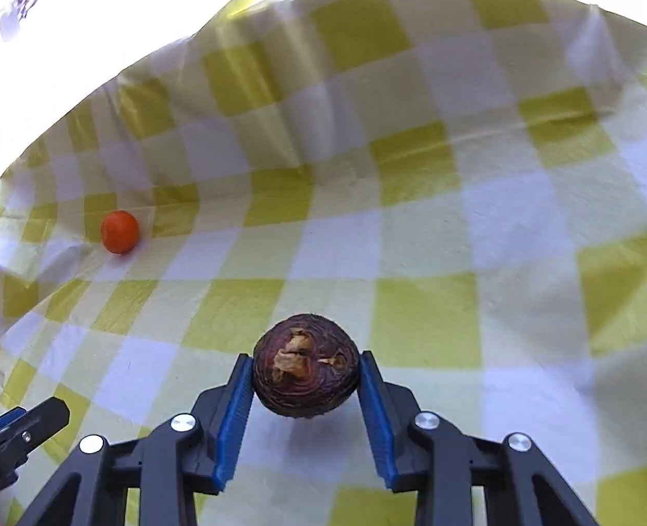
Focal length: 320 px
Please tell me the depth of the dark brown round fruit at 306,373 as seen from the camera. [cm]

~10.4 cm

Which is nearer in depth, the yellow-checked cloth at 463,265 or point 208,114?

the yellow-checked cloth at 463,265

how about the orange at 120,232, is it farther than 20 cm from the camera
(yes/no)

yes

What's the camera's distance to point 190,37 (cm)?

~19.1 cm

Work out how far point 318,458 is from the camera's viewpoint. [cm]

~12.1 cm

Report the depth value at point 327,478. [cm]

~11.3 cm

